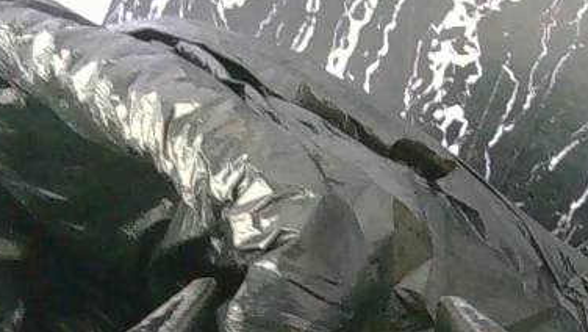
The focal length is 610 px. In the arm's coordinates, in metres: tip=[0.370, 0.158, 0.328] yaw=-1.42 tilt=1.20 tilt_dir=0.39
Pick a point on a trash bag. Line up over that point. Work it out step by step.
Trash bag: at (39, 166)
Going straight down, the gripper lands at: (325, 307)
Error right in the picture ≈ -0.145 m
Error up in the picture ≈ 0.071 m
Picture right, in the arm's axes = (cos(yaw), sin(yaw)) = (cos(-1.42), sin(-1.42)) = (0.150, -0.989)
Picture up, in the arm's axes = (-sin(yaw), cos(yaw)) = (0.989, 0.150)
Move = error right · picture right + error up · picture up = -0.145 · (0.150, -0.989) + 0.071 · (0.989, 0.150) = (0.048, 0.154) m
Target = tip + move = (0.370, 0.158) + (0.048, 0.154) = (0.418, 0.312) m
Distance to move = √(0.048² + 0.154²) = 0.161 m
Lined up already (within 0.02 m)? 0.161 ≥ 0.02, so no
